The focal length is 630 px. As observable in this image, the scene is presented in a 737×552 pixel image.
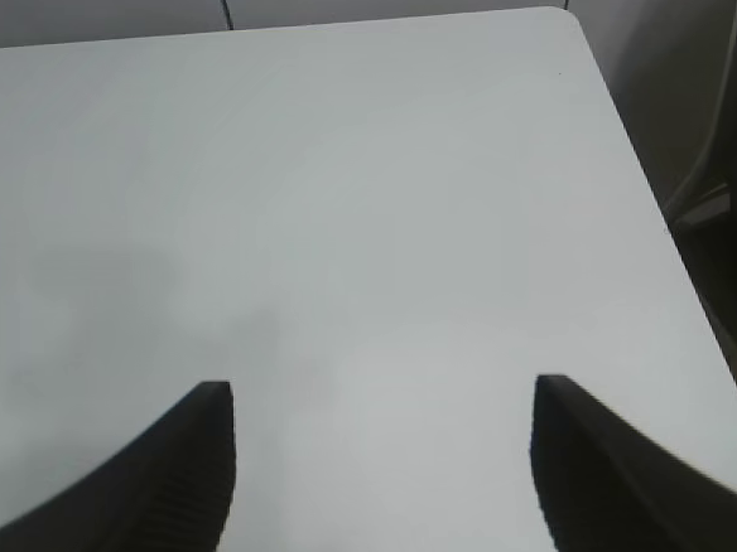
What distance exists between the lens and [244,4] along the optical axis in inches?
25.15

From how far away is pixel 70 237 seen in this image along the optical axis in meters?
0.47

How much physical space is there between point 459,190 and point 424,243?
0.198 feet

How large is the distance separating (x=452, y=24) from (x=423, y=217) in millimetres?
246

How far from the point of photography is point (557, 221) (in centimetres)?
48.0

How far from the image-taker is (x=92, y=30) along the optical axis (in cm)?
65.6

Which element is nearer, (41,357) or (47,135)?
(41,357)

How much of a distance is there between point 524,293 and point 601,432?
0.36 meters

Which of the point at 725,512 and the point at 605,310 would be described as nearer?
the point at 725,512

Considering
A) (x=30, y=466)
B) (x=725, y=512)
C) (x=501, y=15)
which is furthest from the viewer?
(x=501, y=15)

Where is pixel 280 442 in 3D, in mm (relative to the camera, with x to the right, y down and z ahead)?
(-53, 100, 384)

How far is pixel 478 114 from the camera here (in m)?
0.55

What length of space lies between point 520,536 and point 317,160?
0.31 meters

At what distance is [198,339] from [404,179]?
20.2 cm

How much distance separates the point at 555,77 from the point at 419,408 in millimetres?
346

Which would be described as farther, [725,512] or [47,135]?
[47,135]

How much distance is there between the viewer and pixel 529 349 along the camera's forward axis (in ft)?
1.38

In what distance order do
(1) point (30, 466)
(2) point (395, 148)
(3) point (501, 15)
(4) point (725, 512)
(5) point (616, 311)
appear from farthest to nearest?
(3) point (501, 15) > (2) point (395, 148) > (5) point (616, 311) > (1) point (30, 466) > (4) point (725, 512)

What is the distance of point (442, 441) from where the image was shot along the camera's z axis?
38.5 cm

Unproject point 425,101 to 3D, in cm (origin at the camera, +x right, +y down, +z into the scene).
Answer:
(5.1, -15.5, 55.4)

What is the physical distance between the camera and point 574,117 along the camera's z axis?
543mm

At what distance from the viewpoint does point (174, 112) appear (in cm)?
54.4

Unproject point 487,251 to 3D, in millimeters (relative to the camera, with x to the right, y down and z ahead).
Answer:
(88, -18, 464)
